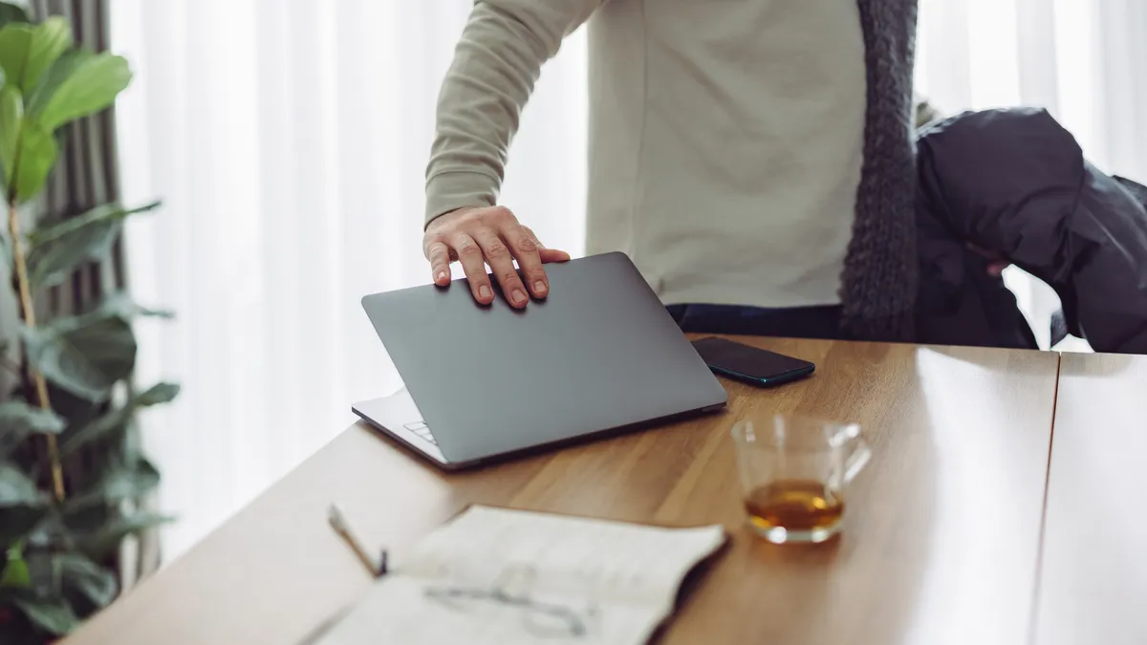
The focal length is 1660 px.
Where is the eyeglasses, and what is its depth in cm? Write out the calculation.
Pixel: (522, 601)
Endpoints: (425, 590), (589, 622)
Apparent span = sqrt((589 - 425)^2 + (622 - 590)^2) = 167 px
True span: about 10.7 cm
Depth = focal length * true span / apparent span = 1660 * 10.7 / 167 = 106.4 cm
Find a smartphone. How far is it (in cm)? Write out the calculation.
Pixel: (751, 363)
Endpoints: (693, 346), (810, 376)
Apparent span = sqrt((810 - 693)^2 + (376 - 346)^2) = 121 px
True span: about 11.8 cm
Depth = focal length * true span / apparent span = 1660 * 11.8 / 121 = 161.9 cm
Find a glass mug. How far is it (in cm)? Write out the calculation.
Pixel: (797, 474)
Endpoints: (788, 542), (804, 418)
Apparent span = sqrt((804 - 788)^2 + (542 - 418)^2) = 125 px
True span: about 9.0 cm
Depth = focal length * true span / apparent span = 1660 * 9.0 / 125 = 119.5 cm
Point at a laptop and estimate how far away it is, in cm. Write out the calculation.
Pixel: (534, 366)
Endpoints: (352, 407), (696, 353)
Apparent span = sqrt((696 - 352)^2 + (407 - 353)^2) = 348 px
True span: about 30.8 cm
Depth = focal length * true span / apparent span = 1660 * 30.8 / 348 = 146.9 cm
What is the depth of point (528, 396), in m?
1.43
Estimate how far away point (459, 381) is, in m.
1.42
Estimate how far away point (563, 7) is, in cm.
180.1
